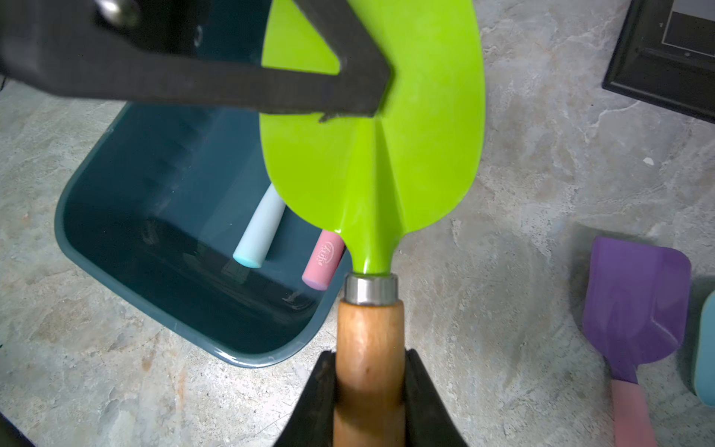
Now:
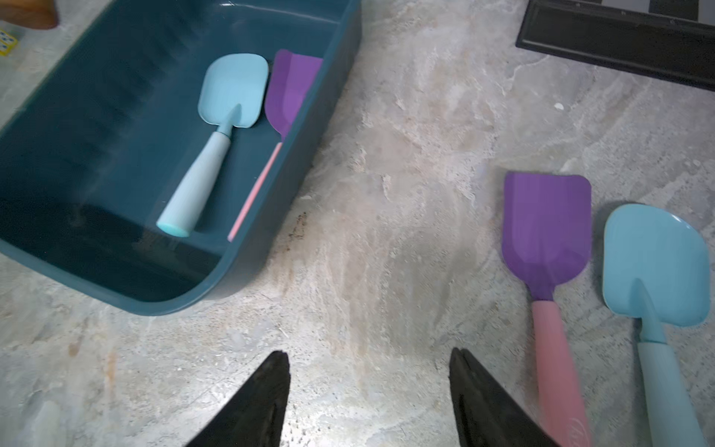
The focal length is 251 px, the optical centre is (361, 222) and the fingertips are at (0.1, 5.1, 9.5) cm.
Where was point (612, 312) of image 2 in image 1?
[699, 401]
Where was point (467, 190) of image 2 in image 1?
[543, 245]
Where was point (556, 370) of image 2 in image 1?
out of view
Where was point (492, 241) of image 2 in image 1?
[569, 305]
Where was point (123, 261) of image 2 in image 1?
[197, 285]
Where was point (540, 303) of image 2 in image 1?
[623, 383]
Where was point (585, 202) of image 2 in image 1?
[683, 281]
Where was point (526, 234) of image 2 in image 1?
[610, 306]
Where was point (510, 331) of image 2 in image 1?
[585, 405]
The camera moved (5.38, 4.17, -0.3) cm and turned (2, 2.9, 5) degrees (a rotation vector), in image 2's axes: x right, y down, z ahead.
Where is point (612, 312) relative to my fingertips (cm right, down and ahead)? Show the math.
Same point in image 1: (699, 401)
Lens distortion: small
Without the rotation = (699, 401) rotated by (-2, -2.9, -5) degrees = (686, 374)
Shift in x = 686 - 612 = 74 px
Pixels from centre = 686 - 361 = 325 px
Depth = (focal length * move right - pixels from centre * move ahead) / shift = (251 * 5.38 - 325 * (-0.3)) / 74 = (1350.38 - (-97.5)) / 74 = 1447.88 / 74 = 19.6 cm
Right of the camera ~ 19.6 cm
Down from the camera ~ 6.6 cm
From the fingertips = (right, down, depth) - fingertips = (19.6, 6.6, 19.6) - (0.1, 5.1, 9.5) = (19.5, 1.5, 10.1) cm
Between the fingers? no
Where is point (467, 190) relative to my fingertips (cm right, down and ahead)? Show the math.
Same point in image 1: (543, 245)
Lens distortion: small
Without the rotation = (543, 245) rotated by (-2, -2.9, -5) degrees = (526, 238)
Shift in x = 526 - 467 = 59 px
Pixels from centre = 526 - 361 = 165 px
Depth = (focal length * move right - pixels from centre * move ahead) / shift = (251 * 5.38 - 165 * (-0.3)) / 59 = (1350.38 - (-49.5)) / 59 = 1399.88 / 59 = 23.7 cm
Right of the camera ~ 10.0 cm
Down from the camera ~ -2.8 cm
From the fingertips = (right, down, depth) - fingertips = (10.0, -2.8, 23.7) - (0.1, 5.1, 9.5) = (9.9, -7.9, 14.2) cm
Between the fingers? no
